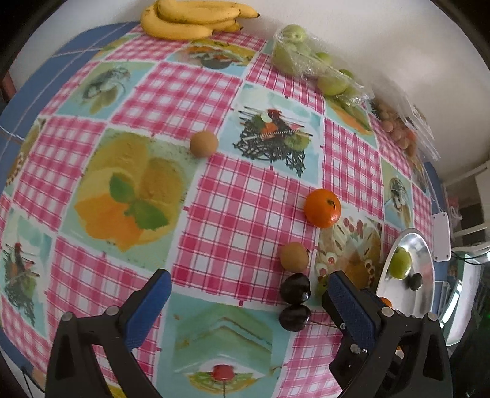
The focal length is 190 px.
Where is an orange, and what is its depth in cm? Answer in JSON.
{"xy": [322, 208], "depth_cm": 16.2}
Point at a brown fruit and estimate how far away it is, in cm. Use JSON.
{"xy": [293, 257], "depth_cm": 15.0}
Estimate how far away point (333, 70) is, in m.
0.200
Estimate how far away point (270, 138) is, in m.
0.197
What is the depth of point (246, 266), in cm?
15.8
